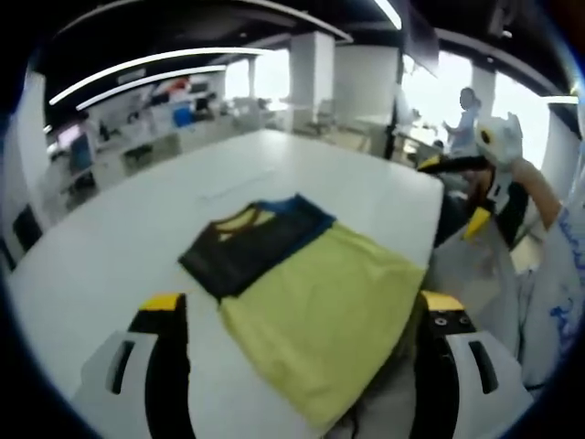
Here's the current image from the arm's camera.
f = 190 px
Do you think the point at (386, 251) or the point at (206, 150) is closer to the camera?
The point at (386, 251)

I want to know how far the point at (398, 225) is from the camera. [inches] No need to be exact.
18 in

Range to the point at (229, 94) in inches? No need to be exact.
176 in

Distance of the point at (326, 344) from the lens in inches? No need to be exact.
9 in

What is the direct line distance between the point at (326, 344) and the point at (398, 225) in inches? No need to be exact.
14 in

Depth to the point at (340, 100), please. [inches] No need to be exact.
162 in

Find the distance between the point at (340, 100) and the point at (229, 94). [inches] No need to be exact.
120 in

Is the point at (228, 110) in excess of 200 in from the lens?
Nope

